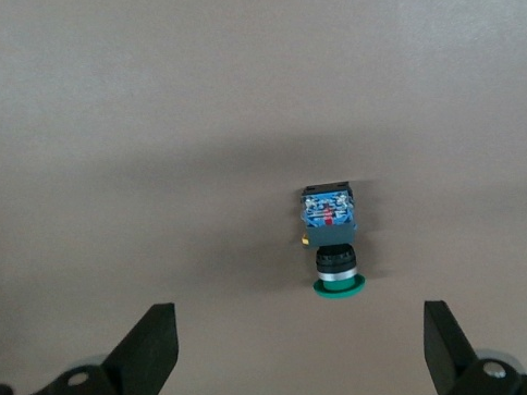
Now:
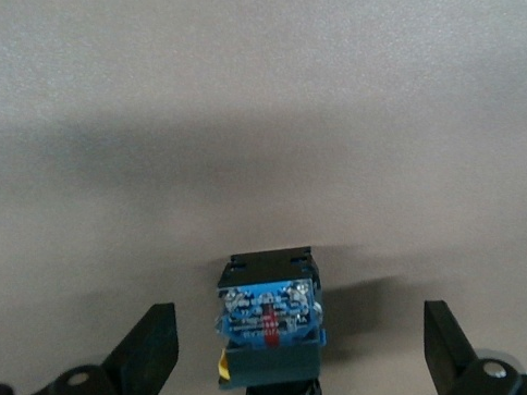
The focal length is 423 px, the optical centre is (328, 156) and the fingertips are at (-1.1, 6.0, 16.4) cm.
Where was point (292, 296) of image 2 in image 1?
[338, 200]
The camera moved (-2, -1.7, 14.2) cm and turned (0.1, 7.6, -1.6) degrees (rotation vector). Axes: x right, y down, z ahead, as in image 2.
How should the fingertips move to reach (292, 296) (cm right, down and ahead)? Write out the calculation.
Match in image 1: (338, 200)
Lens distortion: small
With the camera's turn undone = (338, 200) rotated by (-0.1, -7.6, 1.6) degrees = (280, 200)
Shift in y = 200 - 296 = -96 px
Pixels from centre = 200 - 156 = 44 px
Depth = (focal length × move down - pixels from centre × move ahead) / shift = (423 × (-1.7) - 44 × 14.2) / (-96) = (-719.1 - 624.8) / (-96) = -1343.9 / (-96) = 14.0 cm
Right of the camera = (x - centre x) × depth / focal length = (292 - 328) × 14.0 / 423 = -1.2 cm
Down from the camera = (y - centre y) × depth / focal length = (296 - 156) × 14.0 / 423 = 4.6 cm
Offset = (right, down, depth) - fingertips = (-1.2, 4.6, 14.0) - (-1.1, 6.0, 16.4) = (-0.1, -1.4, -2.4) cm
Would the fingertips close on that exact spot? maybe
